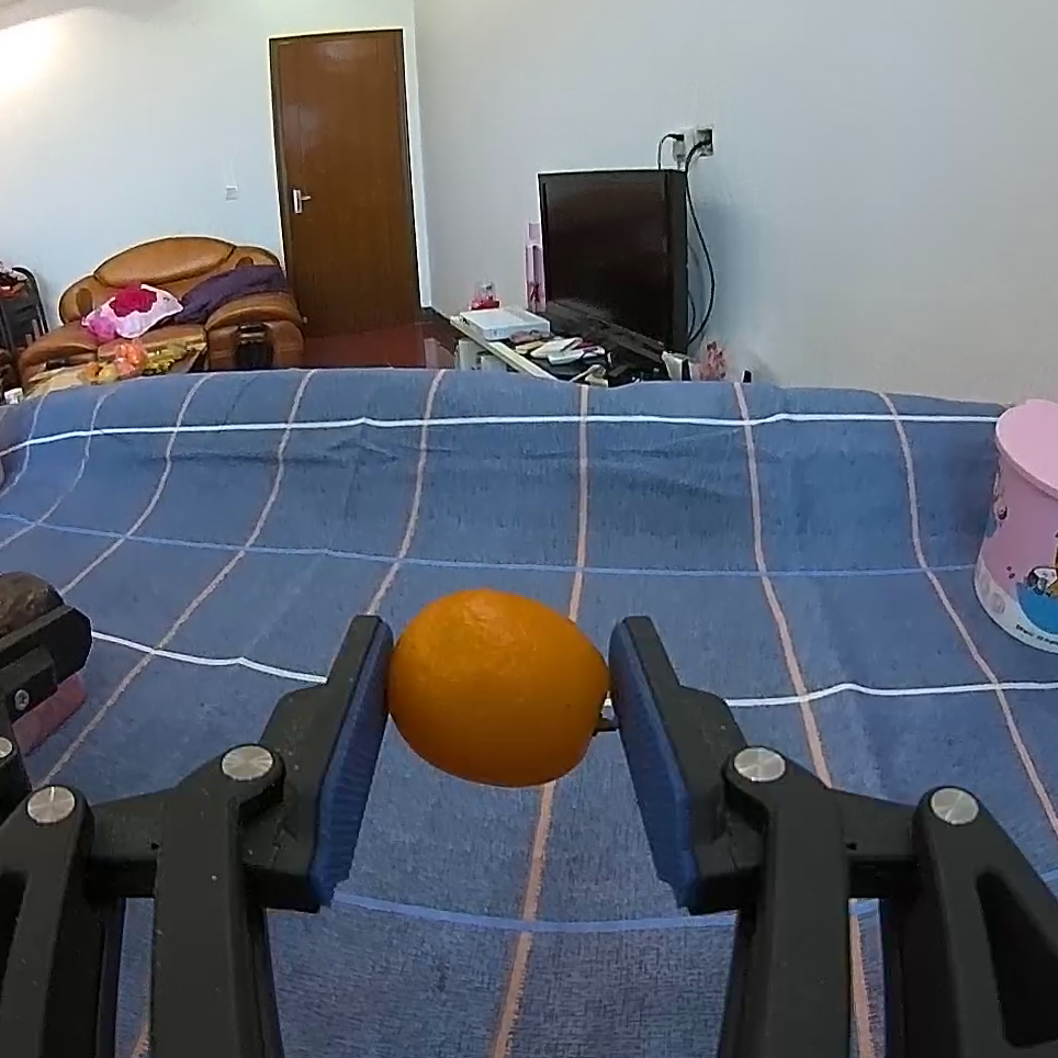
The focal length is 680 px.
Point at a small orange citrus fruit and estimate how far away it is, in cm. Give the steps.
Pixel: (497, 682)
Edge pixels: (392, 657), (597, 719)
Size in the image = √((597 - 392)² + (719 - 657)²) = 214 px
True size ≈ 3.6 cm
Depth = focal length · true size / size in the image = 680 · 3.6 / 214 = 11.4 cm
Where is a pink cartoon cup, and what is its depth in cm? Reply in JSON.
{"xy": [1039, 567], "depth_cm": 21.1}
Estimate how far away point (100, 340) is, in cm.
295.2
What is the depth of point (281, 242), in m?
3.983
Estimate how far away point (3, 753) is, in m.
0.090
